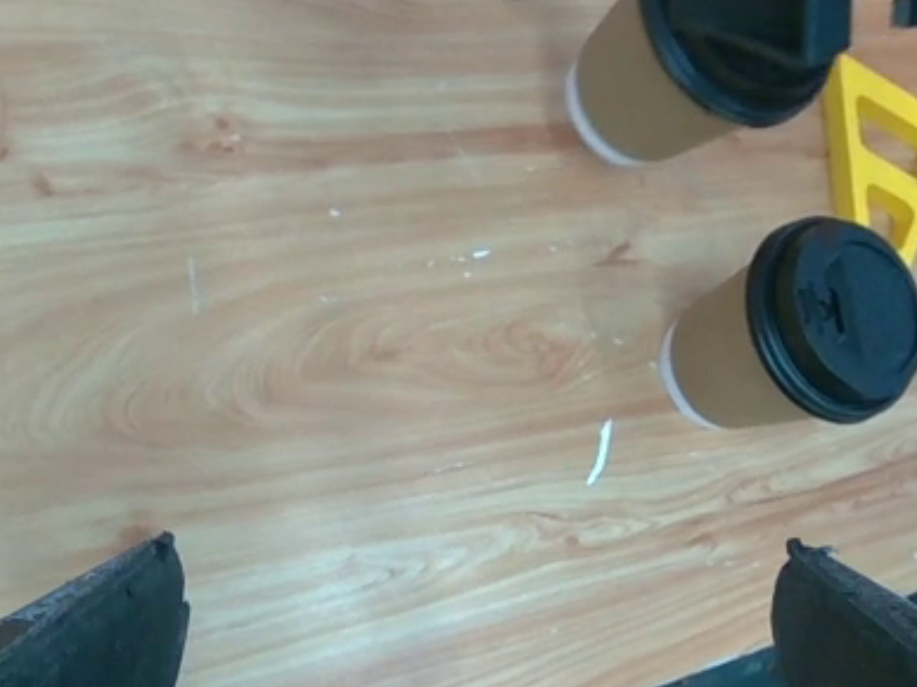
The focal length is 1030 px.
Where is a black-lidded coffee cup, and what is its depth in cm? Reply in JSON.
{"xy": [792, 344], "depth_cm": 41.2}
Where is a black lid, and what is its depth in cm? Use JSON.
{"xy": [835, 302], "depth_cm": 42.5}
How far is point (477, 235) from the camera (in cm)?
47.3
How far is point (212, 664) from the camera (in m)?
0.387
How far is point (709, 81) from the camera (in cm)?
38.2
